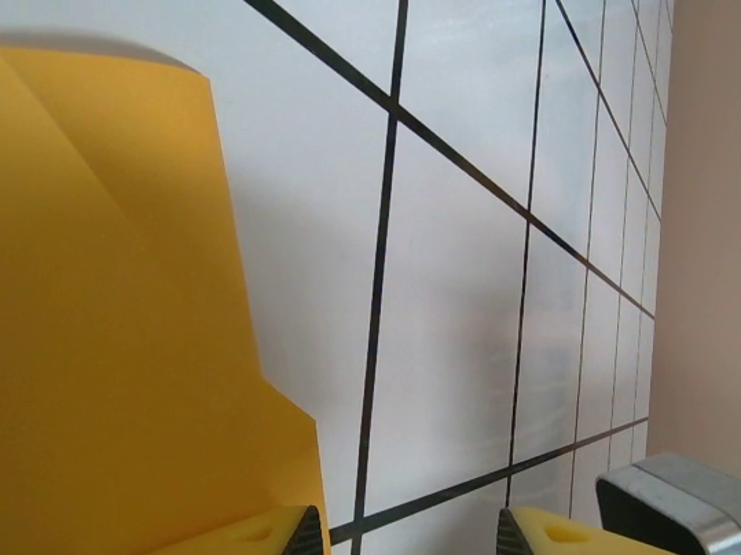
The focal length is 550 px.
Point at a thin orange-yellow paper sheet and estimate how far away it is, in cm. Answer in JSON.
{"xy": [129, 432], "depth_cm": 7.5}
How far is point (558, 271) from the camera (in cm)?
25.4
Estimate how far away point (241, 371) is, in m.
0.092
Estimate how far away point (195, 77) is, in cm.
8.1
